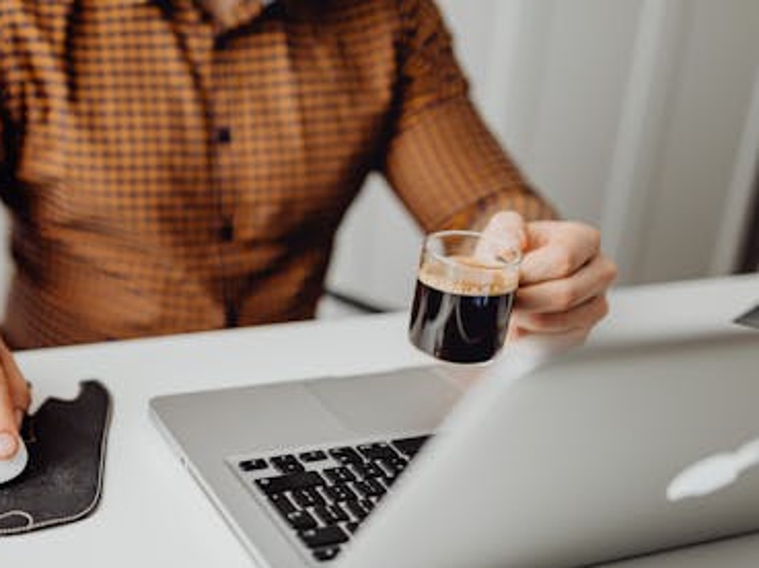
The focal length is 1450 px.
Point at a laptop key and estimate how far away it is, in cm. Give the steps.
Location: (288, 482)
Opposite edges: (258, 486), (323, 480)
Span in the image = √((323 - 258)² + (486 - 480)²) = 65 px
Physical span ≈ 3.7 cm
Depth = focal length · physical span / span in the image = 1450 · 3.7 / 65 = 82.5 cm
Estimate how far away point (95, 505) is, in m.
0.83
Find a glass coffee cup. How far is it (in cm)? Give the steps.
Location: (463, 295)
Opposite edges: (447, 361), (480, 233)
Span in the image = √((480 - 447)² + (361 - 233)²) = 132 px
Physical span ≈ 8.6 cm
Depth = focal length · physical span / span in the image = 1450 · 8.6 / 132 = 94.5 cm
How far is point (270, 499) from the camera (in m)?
0.80
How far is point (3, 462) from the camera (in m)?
0.83
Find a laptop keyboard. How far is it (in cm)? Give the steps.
Location: (326, 486)
Opposite edges: (264, 499), (428, 437)
Span in the image = √((428 - 264)² + (499 - 437)²) = 175 px
Physical span ≈ 9.8 cm
Depth = focal length · physical span / span in the image = 1450 · 9.8 / 175 = 81.2 cm
